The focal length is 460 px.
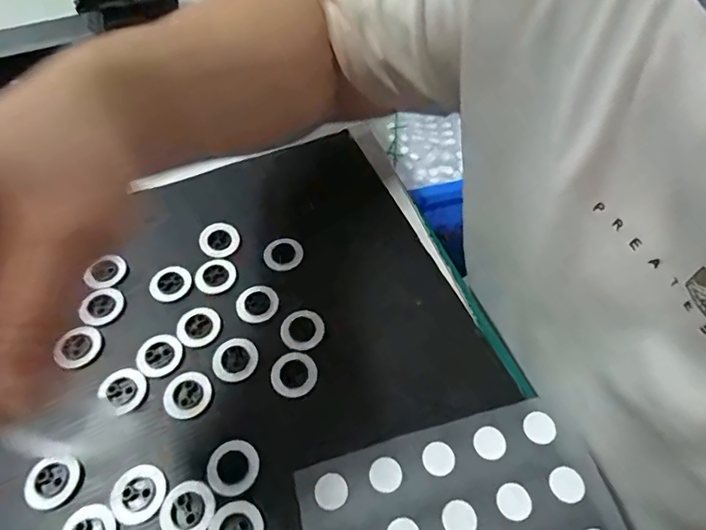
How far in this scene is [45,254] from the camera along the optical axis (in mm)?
152

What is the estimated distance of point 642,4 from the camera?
0.664 ft

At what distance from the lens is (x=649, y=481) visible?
283 millimetres

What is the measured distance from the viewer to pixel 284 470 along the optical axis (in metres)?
0.263

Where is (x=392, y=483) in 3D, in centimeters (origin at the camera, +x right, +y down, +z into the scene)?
(2.2, 11.9, 25.7)

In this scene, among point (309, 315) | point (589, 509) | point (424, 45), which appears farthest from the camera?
point (309, 315)

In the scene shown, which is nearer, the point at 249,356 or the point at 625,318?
the point at 625,318

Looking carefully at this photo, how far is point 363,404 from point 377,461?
35mm

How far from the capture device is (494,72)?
26.6 centimetres

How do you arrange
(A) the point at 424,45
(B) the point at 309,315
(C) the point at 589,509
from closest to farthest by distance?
(C) the point at 589,509 → (A) the point at 424,45 → (B) the point at 309,315

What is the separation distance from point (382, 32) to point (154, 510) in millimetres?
307

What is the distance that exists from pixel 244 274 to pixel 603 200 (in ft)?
0.775

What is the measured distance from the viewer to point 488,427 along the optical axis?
27.1 centimetres

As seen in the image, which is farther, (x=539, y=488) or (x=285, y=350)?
(x=285, y=350)

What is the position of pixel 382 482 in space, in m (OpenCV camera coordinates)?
(0.016, 0.119, 0.257)

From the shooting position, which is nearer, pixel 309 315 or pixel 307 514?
pixel 307 514

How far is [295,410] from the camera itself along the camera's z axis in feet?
0.929

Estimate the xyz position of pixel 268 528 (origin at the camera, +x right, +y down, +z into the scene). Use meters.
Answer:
(-0.044, 0.137, 0.246)

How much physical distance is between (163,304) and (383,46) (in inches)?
8.87

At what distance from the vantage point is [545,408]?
0.275 m

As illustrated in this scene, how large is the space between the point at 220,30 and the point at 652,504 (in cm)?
38.6

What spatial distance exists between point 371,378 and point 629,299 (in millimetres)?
158

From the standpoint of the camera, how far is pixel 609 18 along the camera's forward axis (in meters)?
0.216
